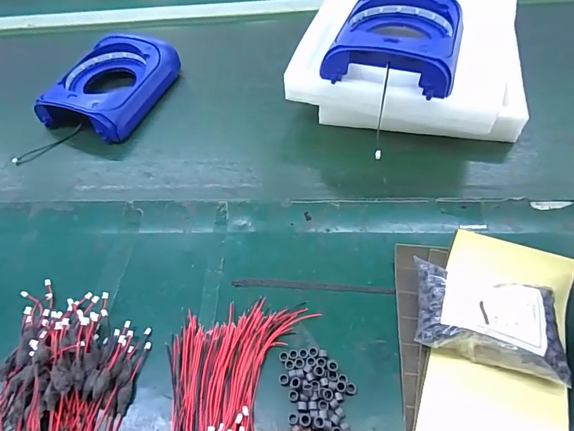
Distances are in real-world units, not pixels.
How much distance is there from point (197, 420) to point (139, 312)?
0.467 feet

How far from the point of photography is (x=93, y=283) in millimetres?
464

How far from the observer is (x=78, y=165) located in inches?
23.54

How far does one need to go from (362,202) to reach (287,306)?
6.94 inches

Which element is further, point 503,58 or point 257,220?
point 503,58

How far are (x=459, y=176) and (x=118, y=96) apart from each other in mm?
526

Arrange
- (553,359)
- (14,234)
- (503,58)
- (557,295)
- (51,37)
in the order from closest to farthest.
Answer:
(553,359) < (557,295) < (14,234) < (503,58) < (51,37)

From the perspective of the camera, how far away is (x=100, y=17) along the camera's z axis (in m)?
0.834

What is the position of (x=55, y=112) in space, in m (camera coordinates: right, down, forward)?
(-0.376, -0.165, 0.621)

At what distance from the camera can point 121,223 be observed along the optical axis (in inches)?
20.58

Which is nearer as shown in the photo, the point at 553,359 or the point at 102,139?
the point at 553,359

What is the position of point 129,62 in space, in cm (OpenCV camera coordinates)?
(-28.4, -27.3, 69.9)

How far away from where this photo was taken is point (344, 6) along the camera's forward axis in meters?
0.625

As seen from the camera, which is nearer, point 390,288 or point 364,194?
point 390,288

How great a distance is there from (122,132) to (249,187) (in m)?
0.231

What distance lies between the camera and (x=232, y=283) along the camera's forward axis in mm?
467

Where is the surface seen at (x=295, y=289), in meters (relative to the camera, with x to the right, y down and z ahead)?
(0.008, 0.086, 0.461)

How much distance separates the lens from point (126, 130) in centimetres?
61.8

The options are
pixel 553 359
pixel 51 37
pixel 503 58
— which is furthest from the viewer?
pixel 51 37

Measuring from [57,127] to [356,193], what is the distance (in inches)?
19.49

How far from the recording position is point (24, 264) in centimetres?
48.4

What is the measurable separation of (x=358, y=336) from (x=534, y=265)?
203 millimetres

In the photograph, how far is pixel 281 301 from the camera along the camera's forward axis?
45.1 cm
